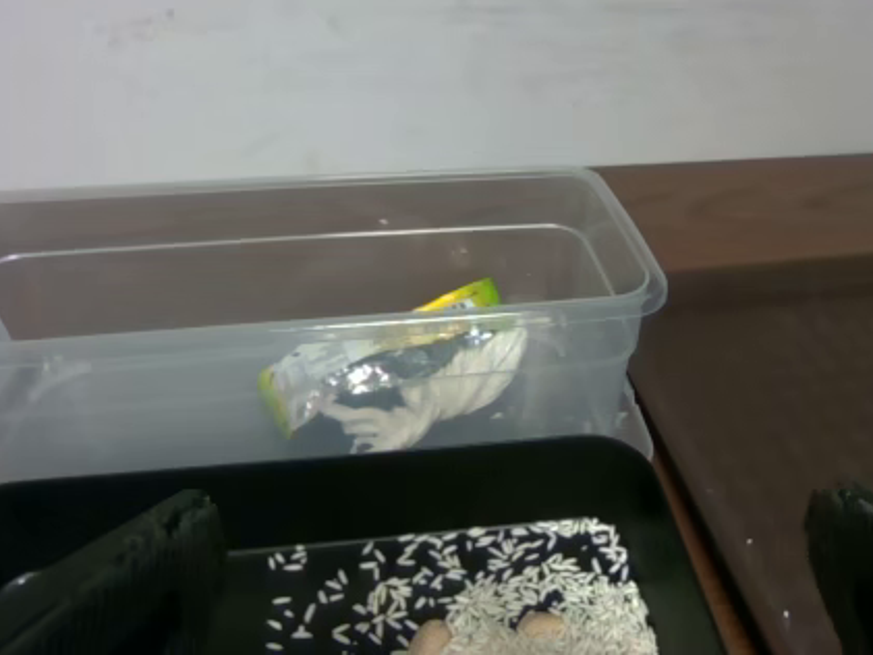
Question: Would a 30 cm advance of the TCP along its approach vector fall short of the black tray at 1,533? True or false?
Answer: false

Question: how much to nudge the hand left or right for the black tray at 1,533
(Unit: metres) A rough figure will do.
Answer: 0.19 left

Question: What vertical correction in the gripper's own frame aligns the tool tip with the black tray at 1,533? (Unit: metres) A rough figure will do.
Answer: 0.12 down

